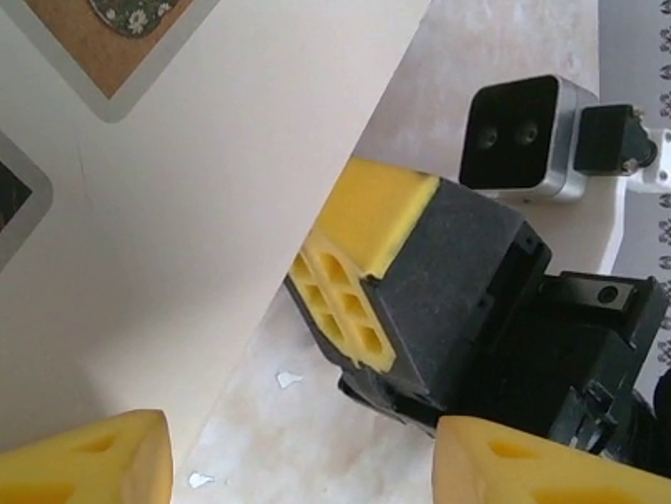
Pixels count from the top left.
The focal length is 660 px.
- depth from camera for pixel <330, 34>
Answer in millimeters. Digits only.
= 130
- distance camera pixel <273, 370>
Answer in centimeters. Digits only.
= 25.5
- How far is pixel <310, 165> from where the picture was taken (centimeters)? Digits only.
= 12.8
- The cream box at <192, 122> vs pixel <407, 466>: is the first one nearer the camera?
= Yes.
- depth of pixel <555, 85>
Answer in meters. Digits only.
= 0.223
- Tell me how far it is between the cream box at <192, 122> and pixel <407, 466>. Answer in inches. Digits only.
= 11.0
